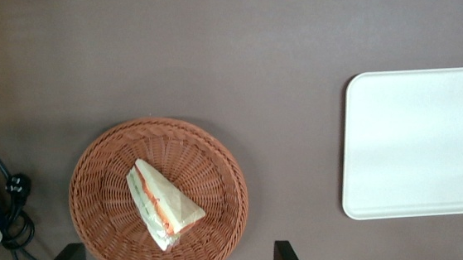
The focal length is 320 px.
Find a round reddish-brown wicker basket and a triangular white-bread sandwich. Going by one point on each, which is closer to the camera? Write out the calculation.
Round reddish-brown wicker basket: pixel (190, 158), depth ≈ 55.0 cm
Triangular white-bread sandwich: pixel (166, 210), depth ≈ 47.2 cm
Depths: 47.2 < 55.0
Closer to the camera: triangular white-bread sandwich
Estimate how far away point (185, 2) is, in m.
0.51
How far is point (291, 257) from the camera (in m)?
0.13
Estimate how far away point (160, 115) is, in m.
0.55
